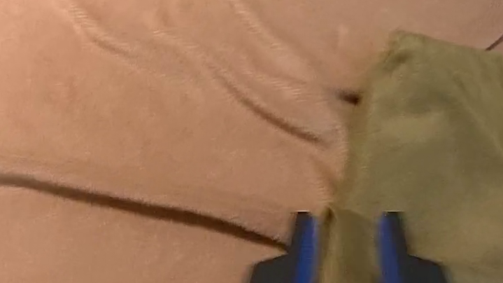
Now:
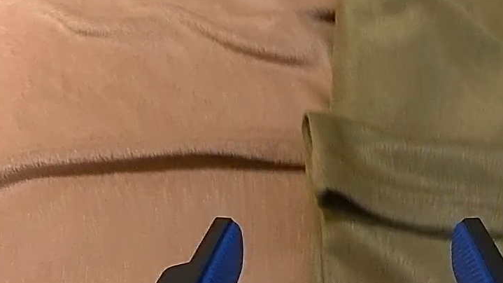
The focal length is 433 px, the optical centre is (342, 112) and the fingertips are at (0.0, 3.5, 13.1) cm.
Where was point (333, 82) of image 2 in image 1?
[344, 170]
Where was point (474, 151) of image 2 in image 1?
[465, 268]
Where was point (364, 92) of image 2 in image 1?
[372, 188]
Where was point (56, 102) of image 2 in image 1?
[57, 110]
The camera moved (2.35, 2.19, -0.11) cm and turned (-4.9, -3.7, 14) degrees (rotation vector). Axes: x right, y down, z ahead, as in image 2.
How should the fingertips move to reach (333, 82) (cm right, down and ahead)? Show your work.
In image 1: (344, 170)
Lens distortion: small
Without the rotation = (344, 170) rotated by (4.9, 3.7, -14) degrees = (381, 128)
Parallax in x = 381 - 333 = 48 px
Pixels from centre = 381 - 342 = 39 px
Depth = (focal length × move right - pixels from centre × move ahead) / parallax = (433 × 2.35 - 39 × (-0.11)) / 48 = (1017.55 - (-4.29)) / 48 = 1021.84 / 48 = 21.3 cm
Right of the camera = (x - centre x) × depth / focal length = (333 - 342) × 21.3 / 433 = -0.4 cm
Down from the camera = (y - centre y) × depth / focal length = (82 - 112) × 21.3 / 433 = -1.5 cm
From the fingertips = (right, down, depth) - fingertips = (-0.4, -1.5, 21.3) - (0.0, 3.5, 13.1) = (-0.4, -5.0, 8.2) cm
Between the fingers? no
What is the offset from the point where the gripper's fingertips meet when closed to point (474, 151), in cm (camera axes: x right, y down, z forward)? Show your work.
In image 1: (465, 268)
Lens distortion: too large to triangulate
Depth ≈ 18.8 cm
Right of the camera ≈ 5.9 cm
Down from the camera ≈ 1.7 cm
From the fingertips = (right, down, depth) - fingertips = (5.9, 1.7, 18.8) - (0.0, 3.5, 13.1) = (5.9, -1.8, 5.7) cm
Between the fingers? no
